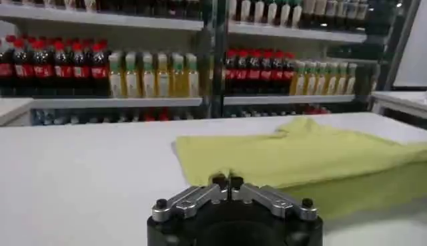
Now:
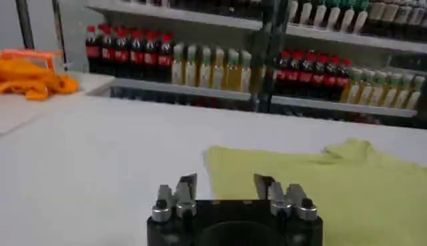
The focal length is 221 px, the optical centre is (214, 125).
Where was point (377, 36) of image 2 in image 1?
[313, 29]
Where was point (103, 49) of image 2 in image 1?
[17, 66]
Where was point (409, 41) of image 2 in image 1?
[340, 32]
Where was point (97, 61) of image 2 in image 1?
[10, 82]
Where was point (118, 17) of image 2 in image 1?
[35, 26]
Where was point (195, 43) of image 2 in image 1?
[134, 50]
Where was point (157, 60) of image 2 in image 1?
[91, 73]
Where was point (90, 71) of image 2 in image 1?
[3, 94]
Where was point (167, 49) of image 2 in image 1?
[100, 59]
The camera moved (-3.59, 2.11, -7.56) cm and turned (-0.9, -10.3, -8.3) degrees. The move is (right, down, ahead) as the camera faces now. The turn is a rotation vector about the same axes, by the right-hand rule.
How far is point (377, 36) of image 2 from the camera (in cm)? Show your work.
Same point in image 1: (313, 29)
Lens distortion: small
Corrected for the turn = (313, 29) rotated by (0.9, 10.3, 8.3) degrees = (382, 34)
Shift in x = 382 − 377 = 5 px, too small to triangulate
Estimated depth ≈ 116.2 cm
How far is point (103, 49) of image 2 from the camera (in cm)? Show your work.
Same point in image 1: (17, 66)
Lens distortion: small
Corrected for the turn = (17, 66) rotated by (0.9, 10.3, 8.3) degrees = (87, 48)
Shift in x = 87 − 103 = -16 px
Pixels from centre = 87 − 214 = -127 px
Depth = (focal length × move right − pixels from centre × move ahead) / shift = (221 × (-3.59) − (-127) × (-7.56)) / (-16) = (-793.39 − 960.12) / (-16) = -1753.51 / (-16) = 109.6 cm
